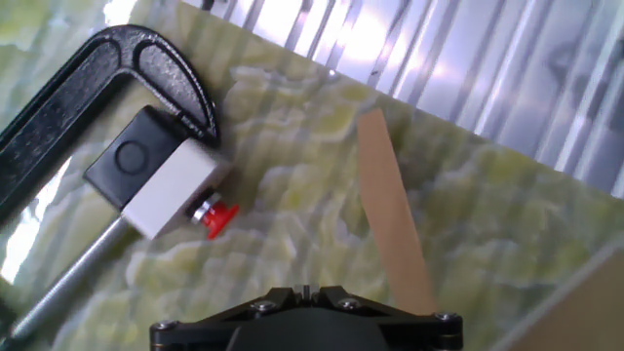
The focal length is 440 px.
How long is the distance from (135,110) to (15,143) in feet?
0.328

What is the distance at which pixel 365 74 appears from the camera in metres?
0.388

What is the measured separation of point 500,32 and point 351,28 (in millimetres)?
132

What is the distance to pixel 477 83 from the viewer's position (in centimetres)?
39.1

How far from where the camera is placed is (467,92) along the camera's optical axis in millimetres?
391

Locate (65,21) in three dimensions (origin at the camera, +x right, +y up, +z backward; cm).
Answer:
(-21.3, 12.8, -37.9)

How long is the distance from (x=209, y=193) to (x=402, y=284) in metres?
0.158

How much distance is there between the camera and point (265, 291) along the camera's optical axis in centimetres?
38.7

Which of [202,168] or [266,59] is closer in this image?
[202,168]

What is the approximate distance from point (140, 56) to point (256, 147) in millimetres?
121

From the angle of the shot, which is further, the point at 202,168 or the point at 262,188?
the point at 262,188

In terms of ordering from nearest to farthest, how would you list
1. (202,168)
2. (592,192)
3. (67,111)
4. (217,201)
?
(202,168) < (217,201) < (67,111) < (592,192)

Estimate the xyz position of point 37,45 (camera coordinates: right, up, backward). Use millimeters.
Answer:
(-238, 108, -379)

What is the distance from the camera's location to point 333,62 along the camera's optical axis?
388mm

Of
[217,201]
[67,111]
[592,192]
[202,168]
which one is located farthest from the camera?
[592,192]

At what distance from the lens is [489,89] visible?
1.285 ft

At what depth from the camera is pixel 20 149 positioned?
368mm

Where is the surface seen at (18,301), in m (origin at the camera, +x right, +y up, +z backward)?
(-0.256, -0.112, -0.381)

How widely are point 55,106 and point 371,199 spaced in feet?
0.898

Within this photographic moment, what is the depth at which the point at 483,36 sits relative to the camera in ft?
1.284

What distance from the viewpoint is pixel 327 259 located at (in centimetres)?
38.8

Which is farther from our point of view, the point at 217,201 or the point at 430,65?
the point at 430,65

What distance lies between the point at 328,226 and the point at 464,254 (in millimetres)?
123
